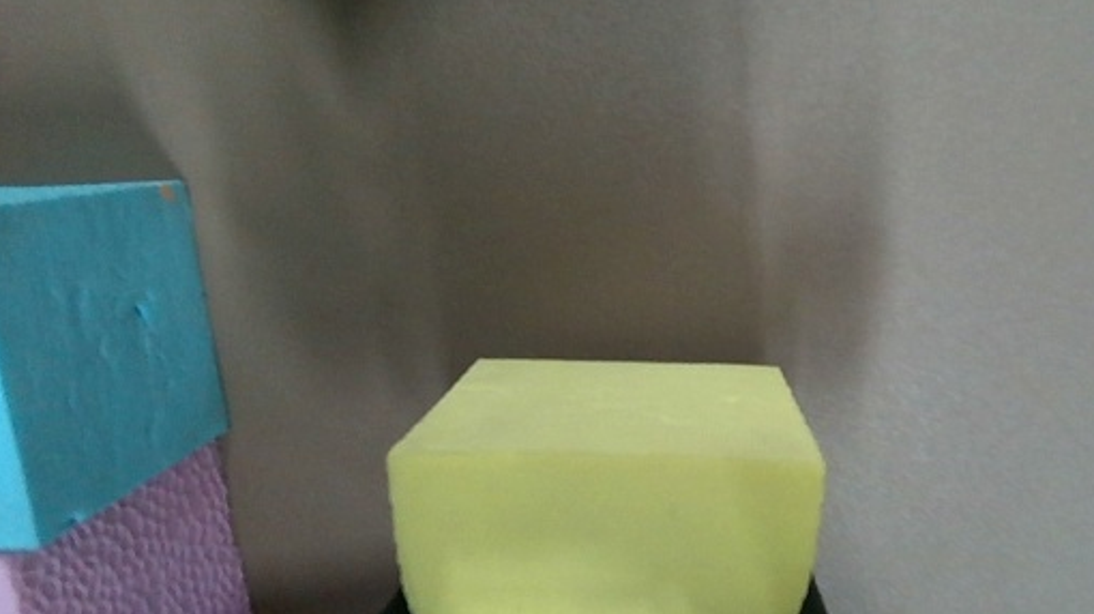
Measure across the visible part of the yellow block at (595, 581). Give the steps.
Physical size: about 6.0 cm
Opposite edges: (402, 581), (805, 581)
Size in the image = 805 - 402 = 403 px
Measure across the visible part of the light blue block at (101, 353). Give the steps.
Physical size: about 6.4 cm
Opposite edges: (101, 185), (101, 507)
Size in the image = 507 - 185 = 322 px
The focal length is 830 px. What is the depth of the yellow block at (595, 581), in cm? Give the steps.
Depth = focal length * physical size / size in the image = 830 * 6.0 / 403 = 12.4 cm
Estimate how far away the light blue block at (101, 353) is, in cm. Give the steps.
Depth = focal length * physical size / size in the image = 830 * 6.4 / 322 = 16.5 cm
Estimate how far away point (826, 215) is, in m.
0.180
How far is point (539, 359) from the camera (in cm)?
19.3
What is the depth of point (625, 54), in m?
0.176
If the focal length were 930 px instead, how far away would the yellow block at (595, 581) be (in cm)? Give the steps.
Depth = focal length * physical size / size in the image = 930 * 6.0 / 403 = 13.8 cm
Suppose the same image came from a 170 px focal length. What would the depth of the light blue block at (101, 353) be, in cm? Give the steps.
Depth = focal length * physical size / size in the image = 170 * 6.4 / 322 = 3.4 cm
